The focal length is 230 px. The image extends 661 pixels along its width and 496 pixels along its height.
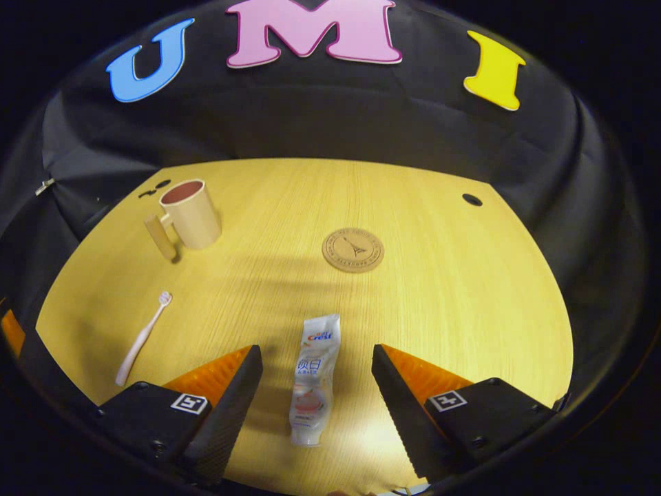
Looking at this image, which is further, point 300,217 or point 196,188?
point 300,217

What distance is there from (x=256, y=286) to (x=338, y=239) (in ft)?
0.51

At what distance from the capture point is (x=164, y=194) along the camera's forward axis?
0.28m

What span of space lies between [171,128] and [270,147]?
0.32m

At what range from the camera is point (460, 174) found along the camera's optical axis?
0.54m

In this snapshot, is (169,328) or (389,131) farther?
(389,131)

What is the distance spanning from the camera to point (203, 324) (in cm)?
23.6

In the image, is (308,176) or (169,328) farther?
(308,176)

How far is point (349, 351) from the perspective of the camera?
22.6cm

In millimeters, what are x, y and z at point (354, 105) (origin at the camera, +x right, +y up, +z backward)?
(64, 371, -406)

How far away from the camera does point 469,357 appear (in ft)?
0.68

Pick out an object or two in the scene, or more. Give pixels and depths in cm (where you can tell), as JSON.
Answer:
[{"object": "toothbrush", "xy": [142, 337], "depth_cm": 19.6}, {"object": "white toothpaste tube", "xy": [312, 377]}, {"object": "round cork coaster", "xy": [353, 249], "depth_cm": 34.3}]

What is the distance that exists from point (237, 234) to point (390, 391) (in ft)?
1.15

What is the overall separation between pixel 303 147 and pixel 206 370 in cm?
58.3

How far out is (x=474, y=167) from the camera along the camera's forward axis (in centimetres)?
50.5

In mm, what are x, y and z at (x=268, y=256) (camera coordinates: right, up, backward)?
(-94, -15, -327)

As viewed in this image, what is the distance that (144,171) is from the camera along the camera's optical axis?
534 millimetres

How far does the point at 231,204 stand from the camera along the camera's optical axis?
0.43 meters
